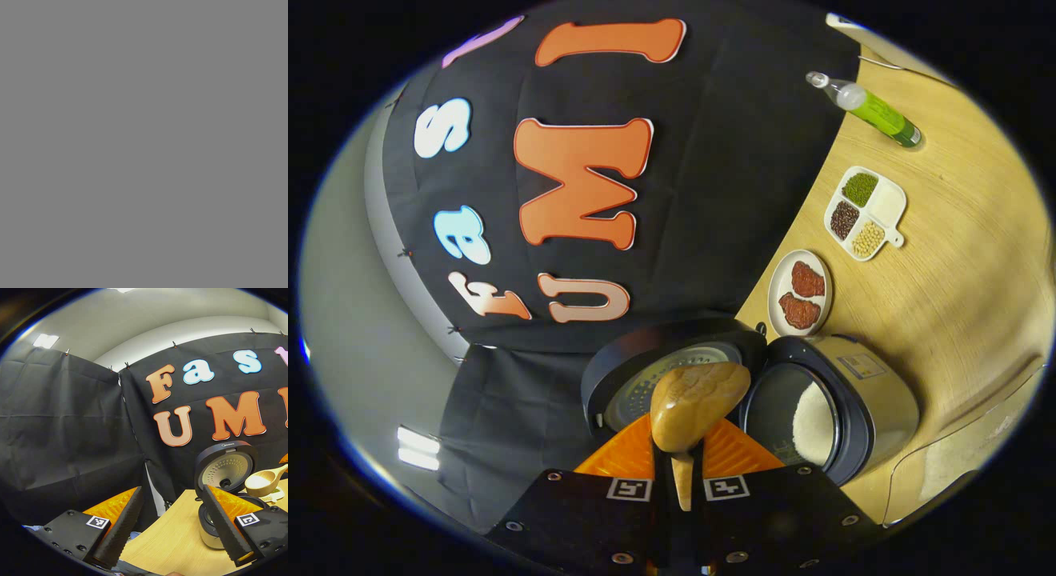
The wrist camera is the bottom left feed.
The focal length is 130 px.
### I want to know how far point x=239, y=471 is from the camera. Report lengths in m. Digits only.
0.326

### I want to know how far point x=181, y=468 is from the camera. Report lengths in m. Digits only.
0.973

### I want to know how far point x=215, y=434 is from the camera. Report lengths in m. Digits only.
0.734

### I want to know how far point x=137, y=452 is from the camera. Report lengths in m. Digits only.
1.148

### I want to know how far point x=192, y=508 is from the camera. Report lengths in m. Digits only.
0.547

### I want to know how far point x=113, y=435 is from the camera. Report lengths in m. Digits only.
1.010

